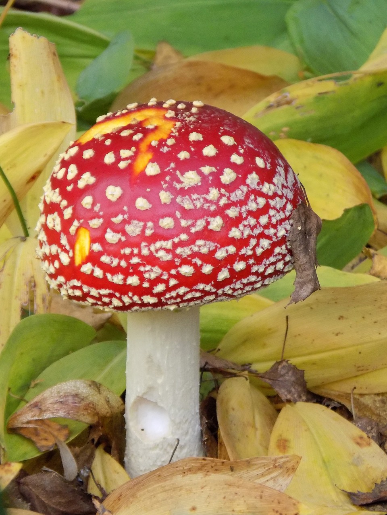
| front-most of the spot at pixel (229,289), the spot at pixel (315,395) | The spot at pixel (229,289) |
| Euclidean distance the fly agaric mushroom at (165,246) to the spot at pixel (229,289) | 31mm |
| distance camera to the spot at pixel (142,357) | 391mm |
| the fly agaric mushroom distance from lens | 336mm |
